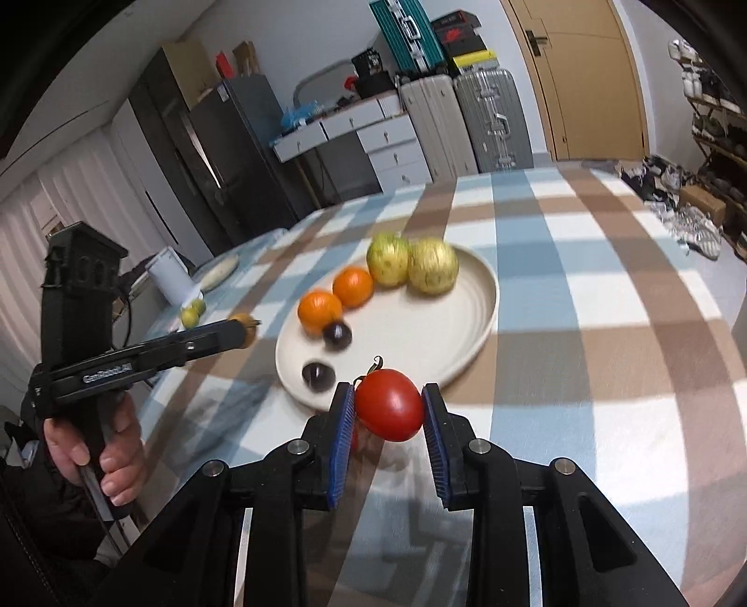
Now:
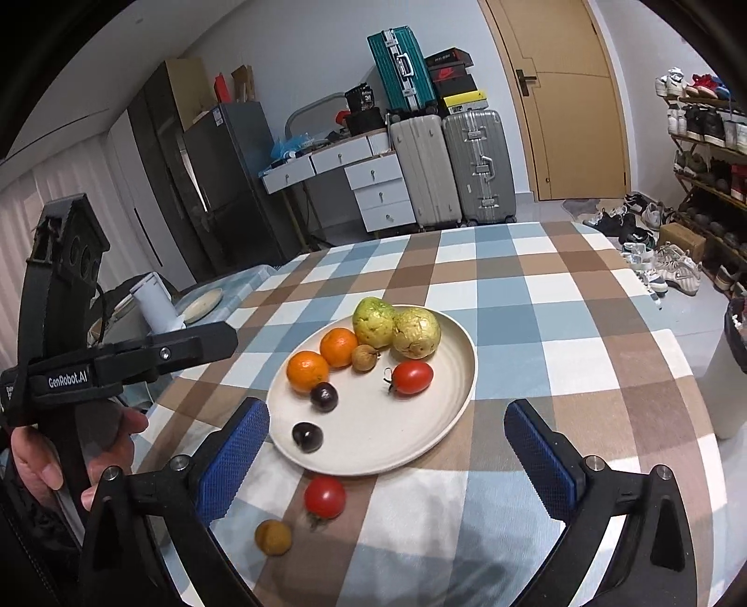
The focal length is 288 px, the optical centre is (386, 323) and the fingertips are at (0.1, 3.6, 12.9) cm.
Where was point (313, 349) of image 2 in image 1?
[325, 288]
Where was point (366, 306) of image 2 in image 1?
[379, 240]
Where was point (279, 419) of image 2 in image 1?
[289, 362]
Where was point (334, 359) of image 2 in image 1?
[348, 297]
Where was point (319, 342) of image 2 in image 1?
[331, 282]
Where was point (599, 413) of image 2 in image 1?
[630, 347]
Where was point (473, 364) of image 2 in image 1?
[494, 294]
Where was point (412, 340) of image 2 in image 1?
[428, 271]
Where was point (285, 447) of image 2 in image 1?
[296, 389]
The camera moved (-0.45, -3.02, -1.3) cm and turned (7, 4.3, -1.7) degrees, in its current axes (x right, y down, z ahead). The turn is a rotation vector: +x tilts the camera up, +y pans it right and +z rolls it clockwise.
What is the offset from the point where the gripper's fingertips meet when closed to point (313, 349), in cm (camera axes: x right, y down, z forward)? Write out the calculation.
Same point in image 1: (325, 288)
Lens distortion: small
With the camera's turn undone = (325, 288) rotated by (-7, -4.3, 1.7) degrees = (303, 321)
Disparity in y = 321 − 349 = -28 px
Pixels from centre = 321 − 323 = -2 px
Depth = (focal length × move down − pixels from centre × move ahead) / disparity = (288 × (-3.02) − (-2) × (-1.3)) / (-28) = (-869.76 − 2.6) / (-28) = -872.36 / (-28) = 31.2 cm
Right of the camera ≈ -8.2 cm
Down from the camera ≈ 2.9 cm
From the fingertips = (right, down, depth) − fingertips = (-8.2, 2.9, 31.2) − (0.1, 3.6, 12.9) = (-8.3, -0.7, 18.3) cm
Between the fingers? no
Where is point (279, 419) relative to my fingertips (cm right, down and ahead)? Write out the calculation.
Same point in image 1: (289, 362)
Lens distortion: too large to triangulate
Depth ≈ 24.7 cm
Right of the camera ≈ -10.1 cm
Down from the camera ≈ 9.1 cm
From the fingertips = (right, down, depth) − fingertips = (-10.1, 9.1, 24.7) − (0.1, 3.6, 12.9) = (-10.2, 5.5, 11.8) cm
Between the fingers? no
